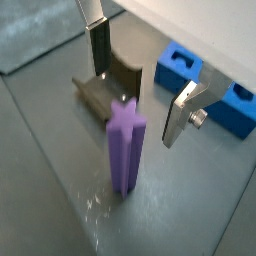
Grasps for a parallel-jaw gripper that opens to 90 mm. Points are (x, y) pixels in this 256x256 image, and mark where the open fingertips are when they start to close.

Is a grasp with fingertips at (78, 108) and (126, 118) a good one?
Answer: No

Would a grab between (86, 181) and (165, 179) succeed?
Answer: No

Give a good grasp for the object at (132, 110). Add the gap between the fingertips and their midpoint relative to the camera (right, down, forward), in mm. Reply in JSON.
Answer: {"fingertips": [[100, 136], [152, 140]], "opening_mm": 64, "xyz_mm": [1, 10, 193]}

